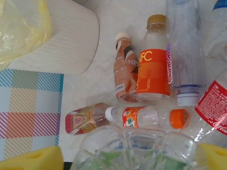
Pick the nearer of the spot at [25, 16] and the orange-labelled bottle located at [153, 68].
=> The orange-labelled bottle located at [153, 68].
Is the camera more than 1000 mm away from the spot at [25, 142]? (Y/N)
=> N.
Which one is more in the foreground, the spot at [180, 70] or the spot at [209, 44]?
=> The spot at [209, 44].
